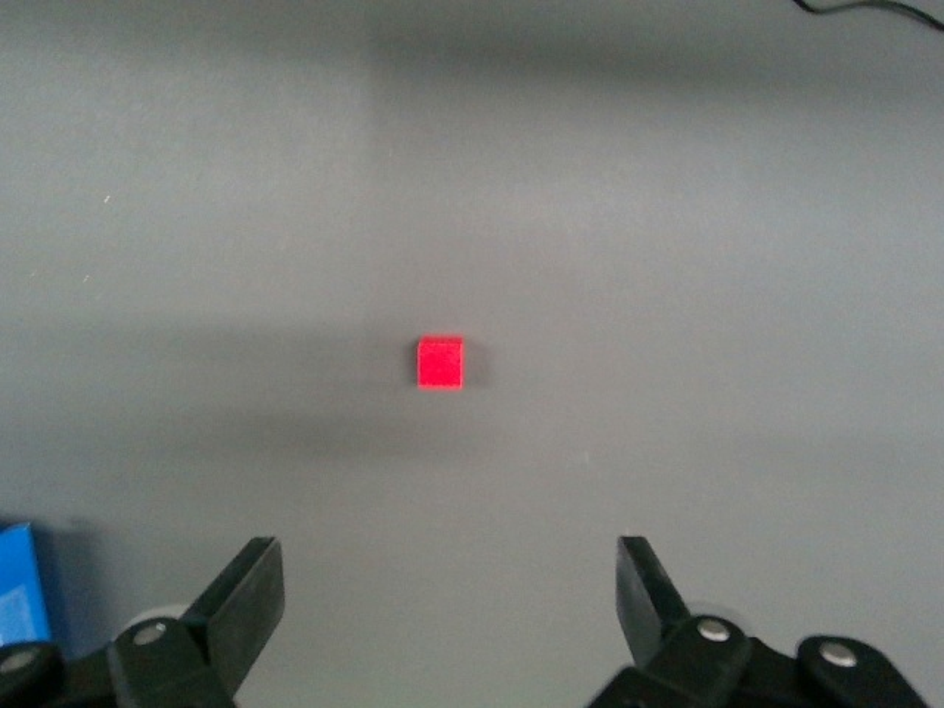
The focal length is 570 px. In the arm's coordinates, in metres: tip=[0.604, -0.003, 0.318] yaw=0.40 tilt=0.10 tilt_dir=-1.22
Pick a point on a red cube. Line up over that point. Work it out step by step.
Red cube: at (440, 350)
Where the gripper would land: (460, 347)
Error right in the image ≈ -0.016 m
Error up in the image ≈ -0.002 m
Image right, in the arm's axes = (cos(yaw), sin(yaw)) = (cos(0.40), sin(0.40)) = (0.921, 0.389)
Image up, in the arm's axes = (-sin(yaw), cos(yaw)) = (-0.389, 0.921)
Move = error right * image right + error up * image up = -0.016 * (0.921, 0.389) + (-0.002) * (-0.389, 0.921) = (-0.014, -0.008) m
Goal = tip + move = (0.604, -0.003) + (-0.014, -0.008) = (0.590, -0.011) m
Distance to move = sqrt((-0.014)^2 + (-0.008)^2) = 0.016 m
Already lined up (within 0.02 m)? 0.016 < 0.02, so yes
